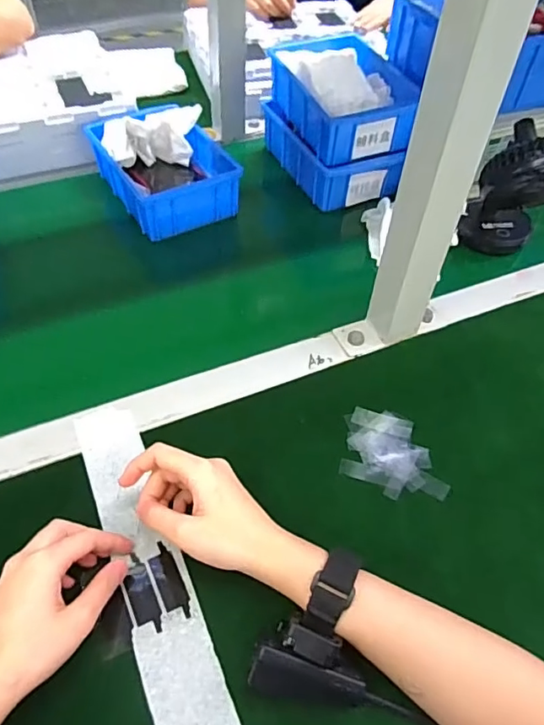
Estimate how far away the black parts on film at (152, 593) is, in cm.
38.4
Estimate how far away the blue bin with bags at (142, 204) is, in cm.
66.1
